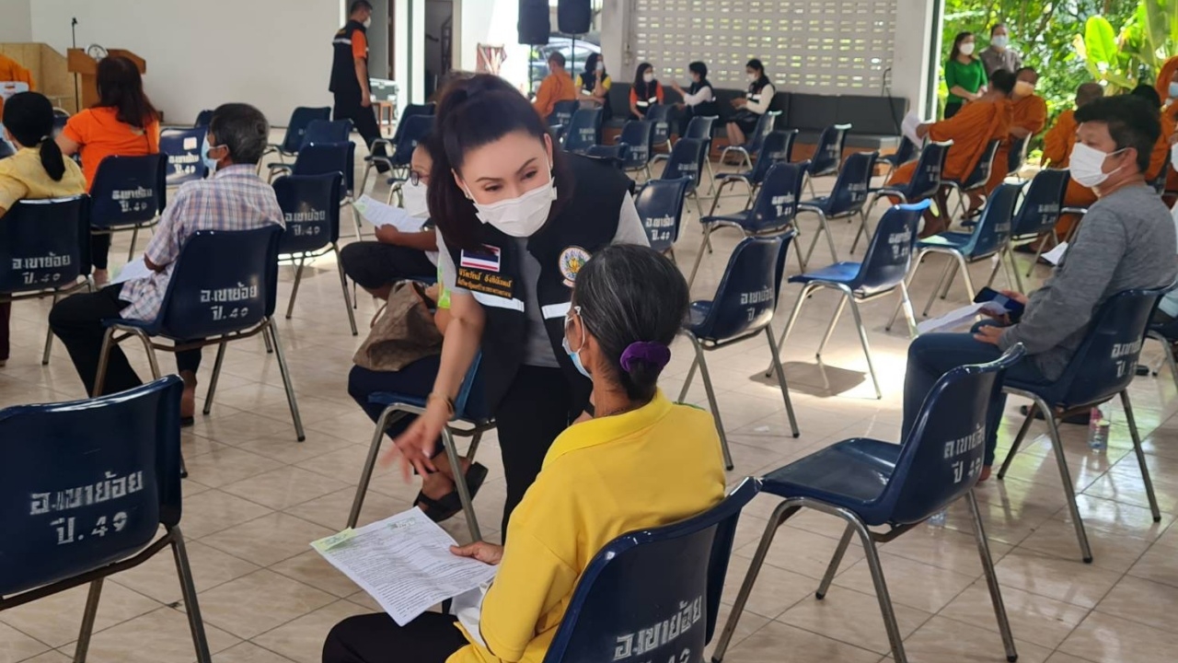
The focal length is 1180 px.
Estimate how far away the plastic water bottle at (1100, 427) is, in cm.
460.5
